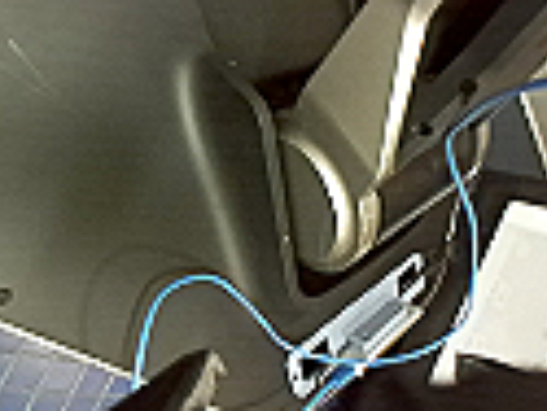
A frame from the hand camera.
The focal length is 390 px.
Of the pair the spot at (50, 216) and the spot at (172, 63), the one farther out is the spot at (172, 63).
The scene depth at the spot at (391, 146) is 23 centimeters.
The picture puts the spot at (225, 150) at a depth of 27 centimeters.
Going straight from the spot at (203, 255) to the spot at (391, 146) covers 15 centimeters.
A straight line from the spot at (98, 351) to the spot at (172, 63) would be 20 centimeters long.
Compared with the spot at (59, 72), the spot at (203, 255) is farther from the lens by 7 centimeters.
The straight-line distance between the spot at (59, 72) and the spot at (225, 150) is 11 centimeters.
